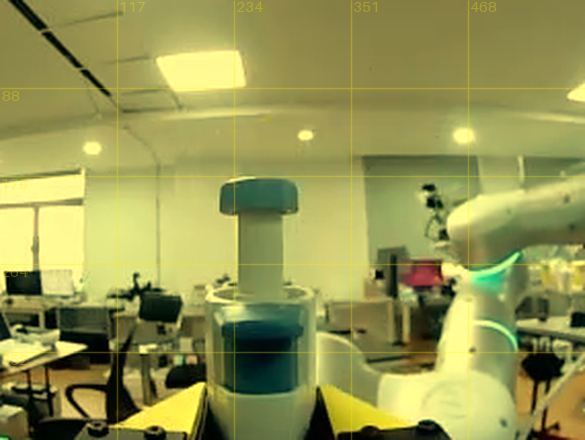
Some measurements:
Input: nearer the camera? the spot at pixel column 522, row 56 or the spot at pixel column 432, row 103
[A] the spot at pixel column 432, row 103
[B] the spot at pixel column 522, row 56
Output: B
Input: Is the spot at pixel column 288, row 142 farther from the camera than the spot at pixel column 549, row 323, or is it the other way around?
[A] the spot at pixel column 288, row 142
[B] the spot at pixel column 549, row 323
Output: A
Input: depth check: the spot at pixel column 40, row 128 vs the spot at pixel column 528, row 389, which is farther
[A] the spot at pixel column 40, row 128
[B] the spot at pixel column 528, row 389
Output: A
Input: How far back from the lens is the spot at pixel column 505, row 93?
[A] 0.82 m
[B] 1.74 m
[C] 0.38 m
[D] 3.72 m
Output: D
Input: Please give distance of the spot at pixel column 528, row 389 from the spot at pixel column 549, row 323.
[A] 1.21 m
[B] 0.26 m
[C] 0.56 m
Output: A
